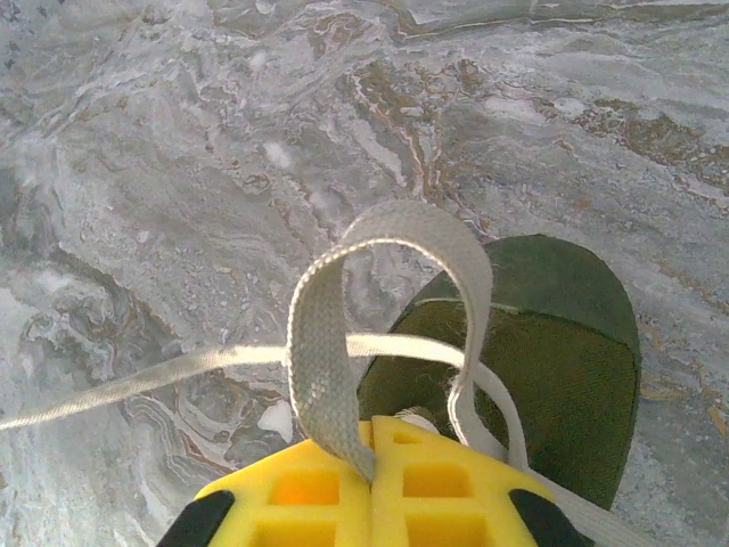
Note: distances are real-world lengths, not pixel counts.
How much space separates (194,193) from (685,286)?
0.30 metres

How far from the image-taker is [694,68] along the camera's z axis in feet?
0.77

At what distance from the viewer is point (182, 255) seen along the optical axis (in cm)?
29.9

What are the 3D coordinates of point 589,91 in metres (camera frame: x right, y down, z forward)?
(0.127, -0.104, 0.251)

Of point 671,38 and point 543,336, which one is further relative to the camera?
point 671,38

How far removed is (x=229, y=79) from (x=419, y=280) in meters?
0.26

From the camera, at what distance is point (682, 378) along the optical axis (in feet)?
0.59

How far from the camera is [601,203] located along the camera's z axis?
22.1cm

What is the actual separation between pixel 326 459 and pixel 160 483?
207 mm

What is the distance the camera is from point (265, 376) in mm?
241

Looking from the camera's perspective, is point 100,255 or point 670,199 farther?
point 100,255

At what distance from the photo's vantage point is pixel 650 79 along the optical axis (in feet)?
0.79

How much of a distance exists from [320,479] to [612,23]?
1.018ft

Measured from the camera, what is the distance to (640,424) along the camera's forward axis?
178 millimetres

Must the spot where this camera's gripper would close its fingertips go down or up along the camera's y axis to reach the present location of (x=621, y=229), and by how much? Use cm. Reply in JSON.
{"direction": "up", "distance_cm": 5.7}

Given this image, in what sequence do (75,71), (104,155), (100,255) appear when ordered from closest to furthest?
(100,255) → (104,155) → (75,71)

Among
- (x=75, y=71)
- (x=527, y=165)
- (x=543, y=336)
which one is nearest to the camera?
(x=543, y=336)

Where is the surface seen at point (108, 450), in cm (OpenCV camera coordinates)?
(-14.8, 10.1, 25.3)

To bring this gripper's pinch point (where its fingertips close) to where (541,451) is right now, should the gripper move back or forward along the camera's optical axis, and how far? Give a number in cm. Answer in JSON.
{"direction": "forward", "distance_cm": 5.3}

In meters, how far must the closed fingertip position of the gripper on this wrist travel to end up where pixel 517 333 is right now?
0.09

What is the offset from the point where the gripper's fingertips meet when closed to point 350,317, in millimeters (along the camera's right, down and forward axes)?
(-10, -12, 146)

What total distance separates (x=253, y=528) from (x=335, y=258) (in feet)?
0.12

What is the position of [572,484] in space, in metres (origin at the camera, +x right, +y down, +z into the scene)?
(0.069, 0.071, 0.148)

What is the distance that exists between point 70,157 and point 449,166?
1.130 ft

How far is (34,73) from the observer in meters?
0.49

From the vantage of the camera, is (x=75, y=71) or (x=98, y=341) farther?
(x=75, y=71)

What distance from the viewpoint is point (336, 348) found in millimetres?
71
